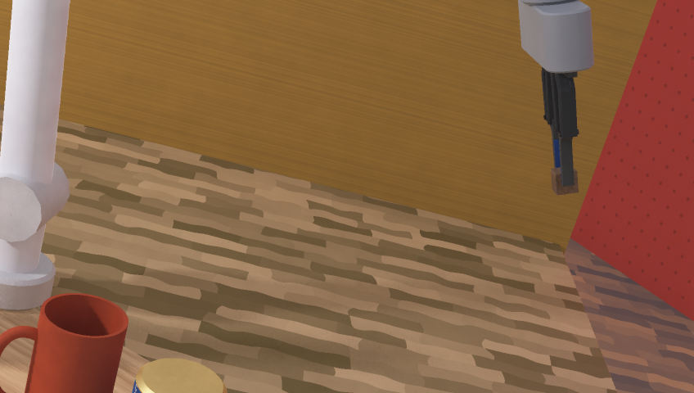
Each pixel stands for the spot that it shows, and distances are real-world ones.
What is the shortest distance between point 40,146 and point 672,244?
2.863 m

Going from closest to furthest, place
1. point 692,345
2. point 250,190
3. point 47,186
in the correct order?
point 47,186 < point 250,190 < point 692,345

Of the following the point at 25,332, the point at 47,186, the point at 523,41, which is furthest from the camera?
the point at 47,186

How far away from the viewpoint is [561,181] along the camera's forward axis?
1.096 meters

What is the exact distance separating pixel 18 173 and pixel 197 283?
276 mm

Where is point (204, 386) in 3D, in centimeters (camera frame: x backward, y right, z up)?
(-96.8, -11.4, -15.2)

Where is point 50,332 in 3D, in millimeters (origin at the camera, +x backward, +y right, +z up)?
(-988, -241, -110)

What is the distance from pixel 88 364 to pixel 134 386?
5.8cm

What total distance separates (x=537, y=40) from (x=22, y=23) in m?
0.469

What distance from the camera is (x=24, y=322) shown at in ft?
3.928

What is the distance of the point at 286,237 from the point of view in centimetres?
154.8

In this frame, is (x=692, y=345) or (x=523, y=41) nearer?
(x=523, y=41)

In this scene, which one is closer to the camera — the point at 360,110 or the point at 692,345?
the point at 360,110

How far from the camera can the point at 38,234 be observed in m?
1.207

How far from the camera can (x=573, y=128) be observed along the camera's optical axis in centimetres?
105.8

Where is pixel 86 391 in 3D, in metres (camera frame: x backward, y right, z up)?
(-1.005, -0.216, -0.162)

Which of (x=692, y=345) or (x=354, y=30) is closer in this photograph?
(x=354, y=30)

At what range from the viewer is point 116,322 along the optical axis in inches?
41.03

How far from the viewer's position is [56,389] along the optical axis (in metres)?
1.000

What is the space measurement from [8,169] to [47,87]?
92 millimetres

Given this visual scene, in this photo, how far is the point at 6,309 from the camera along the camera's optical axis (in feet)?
3.947

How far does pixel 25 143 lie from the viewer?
3.797 ft

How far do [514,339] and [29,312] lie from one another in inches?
22.56
